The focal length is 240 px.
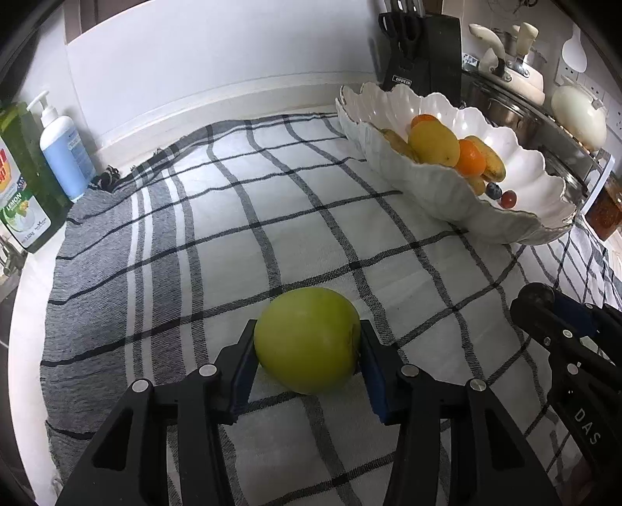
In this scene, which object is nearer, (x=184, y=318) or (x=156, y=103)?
(x=184, y=318)

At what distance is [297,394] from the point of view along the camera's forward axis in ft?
0.368

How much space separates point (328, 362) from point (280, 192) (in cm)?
16.0

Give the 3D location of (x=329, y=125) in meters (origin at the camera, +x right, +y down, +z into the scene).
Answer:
(0.029, -0.191, 0.289)

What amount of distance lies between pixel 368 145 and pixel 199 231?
14.7 centimetres

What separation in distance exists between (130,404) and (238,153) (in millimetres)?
264

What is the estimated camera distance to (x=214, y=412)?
61 millimetres

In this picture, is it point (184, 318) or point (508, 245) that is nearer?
point (184, 318)

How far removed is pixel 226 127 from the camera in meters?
0.270

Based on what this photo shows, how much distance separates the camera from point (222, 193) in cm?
20.6

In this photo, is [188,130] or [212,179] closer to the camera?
[212,179]

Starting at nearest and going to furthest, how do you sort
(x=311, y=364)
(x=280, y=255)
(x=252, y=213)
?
(x=311, y=364) < (x=280, y=255) < (x=252, y=213)

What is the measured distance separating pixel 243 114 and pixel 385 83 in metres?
0.260

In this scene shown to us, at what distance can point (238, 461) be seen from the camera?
0.089m

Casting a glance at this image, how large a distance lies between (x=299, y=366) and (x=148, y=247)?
0.166 m

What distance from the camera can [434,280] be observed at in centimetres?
15.3

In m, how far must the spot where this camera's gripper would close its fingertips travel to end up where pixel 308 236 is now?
0.070

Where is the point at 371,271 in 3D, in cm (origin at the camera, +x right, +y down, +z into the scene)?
(4.2, 0.4, 15.7)

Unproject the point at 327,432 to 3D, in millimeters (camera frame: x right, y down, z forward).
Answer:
(10, 85, 100)

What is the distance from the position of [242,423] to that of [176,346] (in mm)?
61

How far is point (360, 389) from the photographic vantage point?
0.372ft

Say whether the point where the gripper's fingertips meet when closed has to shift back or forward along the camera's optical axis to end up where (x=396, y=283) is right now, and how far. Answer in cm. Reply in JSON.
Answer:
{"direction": "forward", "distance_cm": 2.1}

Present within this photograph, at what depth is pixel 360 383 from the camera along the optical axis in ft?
0.379

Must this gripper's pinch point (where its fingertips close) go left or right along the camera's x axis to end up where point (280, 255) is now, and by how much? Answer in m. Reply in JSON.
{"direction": "left", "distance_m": 0.019}

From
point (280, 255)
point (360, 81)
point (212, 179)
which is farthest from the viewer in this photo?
point (360, 81)

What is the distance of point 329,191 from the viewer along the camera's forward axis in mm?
206

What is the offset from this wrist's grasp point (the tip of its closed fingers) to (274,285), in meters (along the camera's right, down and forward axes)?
(-0.021, -0.022, 0.020)
